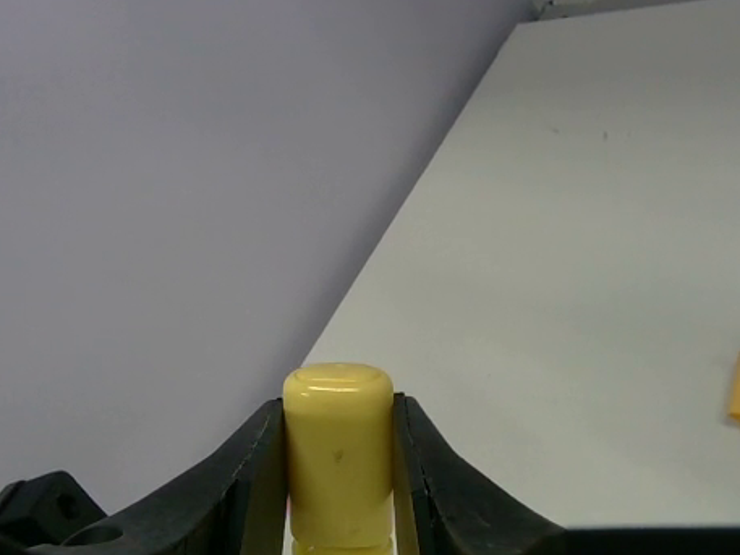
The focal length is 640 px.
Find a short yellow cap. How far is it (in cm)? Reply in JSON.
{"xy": [337, 405], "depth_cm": 13.2}
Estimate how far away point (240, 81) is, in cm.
53.3
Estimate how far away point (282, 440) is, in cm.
12.7
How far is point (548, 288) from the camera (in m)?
0.47
